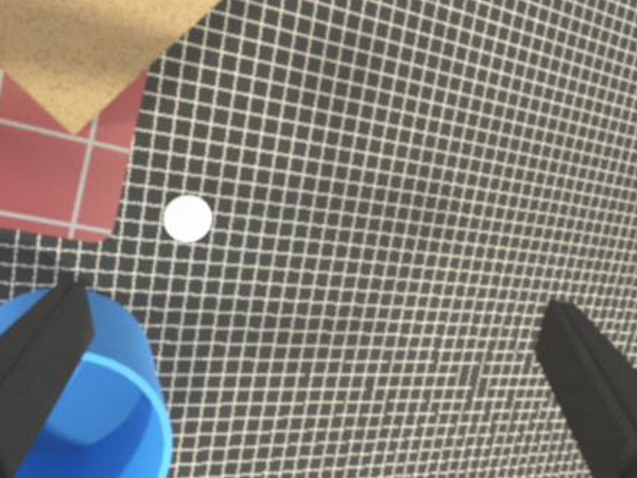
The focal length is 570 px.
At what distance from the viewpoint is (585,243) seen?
40.6 centimetres

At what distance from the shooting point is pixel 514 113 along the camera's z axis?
36.0 centimetres

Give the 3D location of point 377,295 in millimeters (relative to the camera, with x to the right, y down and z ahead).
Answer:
(37, 35, 350)

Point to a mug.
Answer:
(74,452)

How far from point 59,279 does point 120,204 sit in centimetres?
4.7

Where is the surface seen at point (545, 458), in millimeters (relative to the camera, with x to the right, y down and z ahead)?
(175, 170, 436)

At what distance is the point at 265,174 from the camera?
307 mm

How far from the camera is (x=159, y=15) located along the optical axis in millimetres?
203

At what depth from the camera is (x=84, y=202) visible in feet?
0.907

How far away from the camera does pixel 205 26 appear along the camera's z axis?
0.280 m

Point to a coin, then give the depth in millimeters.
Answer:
[187,218], 295 millimeters

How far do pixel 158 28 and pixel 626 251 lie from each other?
0.374 meters

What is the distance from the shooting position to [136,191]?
0.285m

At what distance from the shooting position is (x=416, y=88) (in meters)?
0.330
